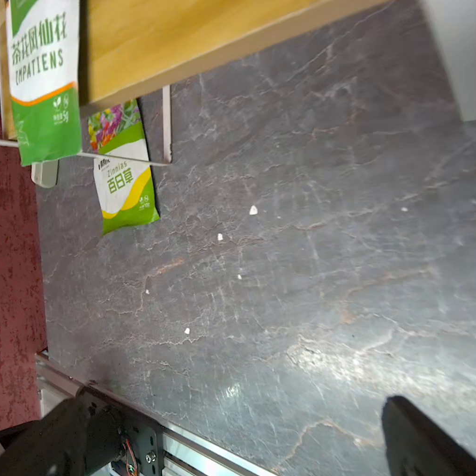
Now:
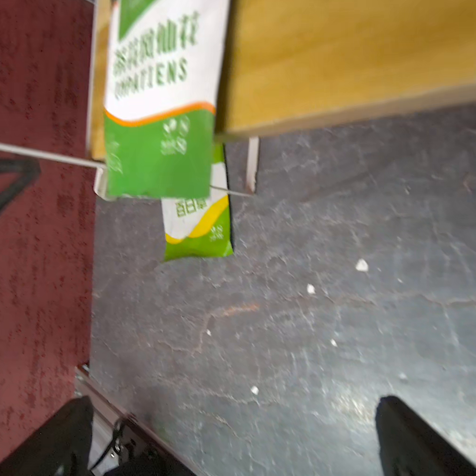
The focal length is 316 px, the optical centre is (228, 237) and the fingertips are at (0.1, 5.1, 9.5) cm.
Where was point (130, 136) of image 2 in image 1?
[31, 113]
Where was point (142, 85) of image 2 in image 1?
[33, 72]
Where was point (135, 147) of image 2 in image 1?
[35, 122]
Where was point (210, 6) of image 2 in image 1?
[69, 10]
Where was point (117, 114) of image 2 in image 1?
[19, 96]
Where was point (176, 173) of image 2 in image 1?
[64, 139]
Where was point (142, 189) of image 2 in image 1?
[44, 156]
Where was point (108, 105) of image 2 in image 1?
[12, 90]
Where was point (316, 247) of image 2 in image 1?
[221, 201]
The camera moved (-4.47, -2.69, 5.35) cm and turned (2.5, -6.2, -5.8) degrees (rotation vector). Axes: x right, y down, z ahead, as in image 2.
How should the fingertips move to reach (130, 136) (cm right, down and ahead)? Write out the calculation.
In image 1: (31, 113)
Lens distortion: small
Without the rotation = (31, 113) rotated by (-2.5, 6.2, 5.8) degrees = (90, 119)
Parallax in x = 90 - 130 = -40 px
Pixels from centre = 90 - 228 = -138 px
Depth = (focal length * move right - pixels from centre * move ahead) / parallax = (316 * (-4.47) - (-138) * 5.35) / (-40) = (-1412.52 - (-738.3)) / (-40) = -674.22 / (-40) = 16.9 cm
Right of the camera ≈ -5.2 cm
Down from the camera ≈ -5.0 cm
From the fingertips = (right, down, depth) - fingertips = (-5.2, -5.0, 16.9) - (0.1, 5.1, 9.5) = (-5.3, -10.1, 7.4) cm
Between the fingers? no
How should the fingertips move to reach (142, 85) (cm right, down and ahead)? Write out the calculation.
In image 1: (33, 72)
Lens distortion: small
Without the rotation = (33, 72) rotated by (-2.5, 6.2, 5.8) degrees = (96, 82)
Parallax in x = 96 - 142 = -46 px
Pixels from centre = 96 - 228 = -132 px
Depth = (focal length * move right - pixels from centre * move ahead) / parallax = (316 * (-4.47) - (-132) * 5.35) / (-46) = (-1412.52 - (-706.2)) / (-46) = -706.32 / (-46) = 15.4 cm
Right of the camera ≈ -4.2 cm
Down from the camera ≈ -6.8 cm
From the fingertips = (right, down, depth) - fingertips = (-4.2, -6.8, 15.4) - (0.1, 5.1, 9.5) = (-4.3, -11.9, 5.9) cm
Between the fingers? no
